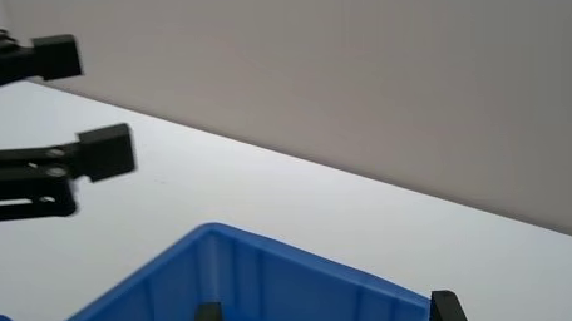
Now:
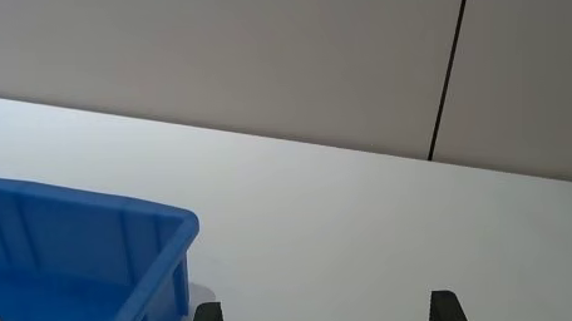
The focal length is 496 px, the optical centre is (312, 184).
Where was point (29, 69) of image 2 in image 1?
[254, 115]
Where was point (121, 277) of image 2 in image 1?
out of view
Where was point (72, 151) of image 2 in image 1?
[287, 199]
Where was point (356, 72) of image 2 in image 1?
out of view
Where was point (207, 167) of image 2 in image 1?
[417, 236]
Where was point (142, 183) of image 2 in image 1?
[353, 244]
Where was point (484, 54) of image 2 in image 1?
out of view
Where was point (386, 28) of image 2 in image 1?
out of view
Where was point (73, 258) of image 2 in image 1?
out of view
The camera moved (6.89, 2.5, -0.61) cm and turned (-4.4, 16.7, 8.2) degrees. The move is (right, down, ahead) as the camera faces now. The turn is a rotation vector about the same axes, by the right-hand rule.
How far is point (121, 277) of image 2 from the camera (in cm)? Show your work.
In image 1: out of view, so can't triangulate
Estimated depth ≈ 34.5 cm
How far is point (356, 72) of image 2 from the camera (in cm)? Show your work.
In image 1: out of view, so can't triangulate
Estimated depth ≈ 51.5 cm
